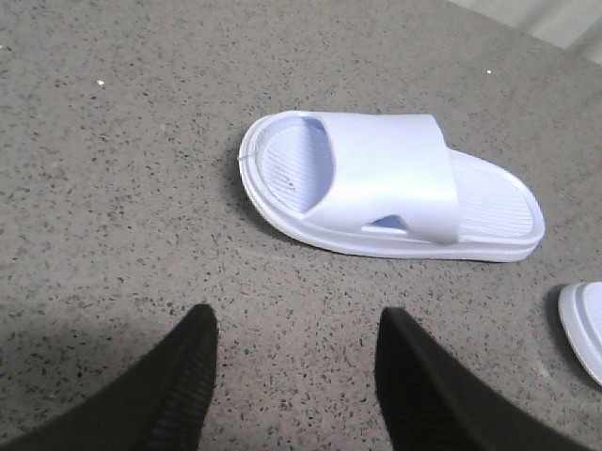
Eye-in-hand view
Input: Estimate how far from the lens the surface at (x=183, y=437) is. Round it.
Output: 0.08 m.
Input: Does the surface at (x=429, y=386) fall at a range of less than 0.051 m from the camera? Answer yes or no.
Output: No.
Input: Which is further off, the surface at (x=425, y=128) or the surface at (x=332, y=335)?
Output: The surface at (x=425, y=128).
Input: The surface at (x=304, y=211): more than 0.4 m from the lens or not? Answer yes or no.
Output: No.
